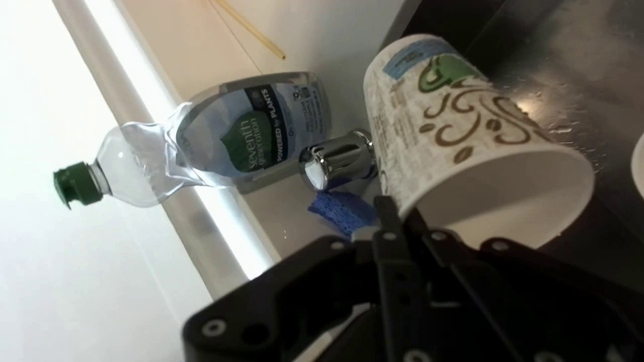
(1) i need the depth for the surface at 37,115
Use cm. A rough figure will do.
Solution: Its depth is about 45 cm.
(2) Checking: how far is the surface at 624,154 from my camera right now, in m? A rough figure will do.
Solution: I'd say 0.34 m.
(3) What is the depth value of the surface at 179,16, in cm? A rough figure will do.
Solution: Depth: 45 cm.
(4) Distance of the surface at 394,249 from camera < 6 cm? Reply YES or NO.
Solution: NO.
